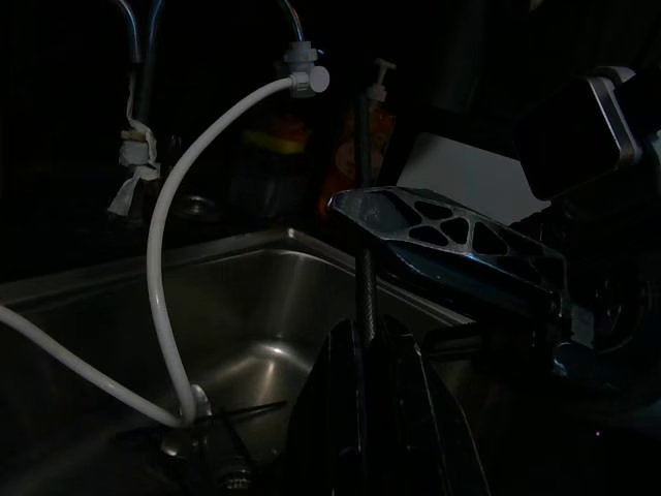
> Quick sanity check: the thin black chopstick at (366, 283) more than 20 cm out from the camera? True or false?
false
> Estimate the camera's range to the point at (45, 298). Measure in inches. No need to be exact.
14 in
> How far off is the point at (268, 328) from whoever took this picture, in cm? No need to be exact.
61 cm
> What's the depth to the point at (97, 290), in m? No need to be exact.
0.40 m
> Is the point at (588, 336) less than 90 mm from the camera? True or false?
false
